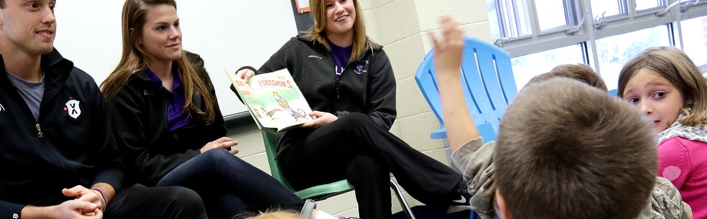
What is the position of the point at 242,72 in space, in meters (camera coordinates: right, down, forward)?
(-0.43, -0.14, 2.22)

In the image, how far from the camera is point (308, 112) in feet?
7.28

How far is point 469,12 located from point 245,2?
128cm

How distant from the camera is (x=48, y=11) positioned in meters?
1.72

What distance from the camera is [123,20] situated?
81.6 inches

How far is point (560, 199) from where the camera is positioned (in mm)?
740

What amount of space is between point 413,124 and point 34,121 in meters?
2.16

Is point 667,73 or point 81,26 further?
point 81,26

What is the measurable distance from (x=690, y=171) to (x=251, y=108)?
127 cm

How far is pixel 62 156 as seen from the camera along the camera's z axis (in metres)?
1.67

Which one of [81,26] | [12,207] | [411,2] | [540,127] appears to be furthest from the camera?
[411,2]

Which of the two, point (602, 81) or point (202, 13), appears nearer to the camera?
point (602, 81)

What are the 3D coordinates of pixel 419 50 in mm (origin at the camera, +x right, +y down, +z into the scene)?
(352, -321, 3213)

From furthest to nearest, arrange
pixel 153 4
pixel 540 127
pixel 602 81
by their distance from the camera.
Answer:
1. pixel 153 4
2. pixel 602 81
3. pixel 540 127

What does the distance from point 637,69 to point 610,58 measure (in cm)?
308

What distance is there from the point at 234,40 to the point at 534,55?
2.21m

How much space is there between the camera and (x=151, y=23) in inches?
81.0

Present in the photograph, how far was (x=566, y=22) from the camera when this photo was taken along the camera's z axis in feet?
14.1

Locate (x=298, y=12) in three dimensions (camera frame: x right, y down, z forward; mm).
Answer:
(-296, -517, 3083)

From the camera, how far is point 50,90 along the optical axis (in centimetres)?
171

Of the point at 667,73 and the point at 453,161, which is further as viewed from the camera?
the point at 667,73

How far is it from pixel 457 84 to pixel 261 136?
1.93 metres

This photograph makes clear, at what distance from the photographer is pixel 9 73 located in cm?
169
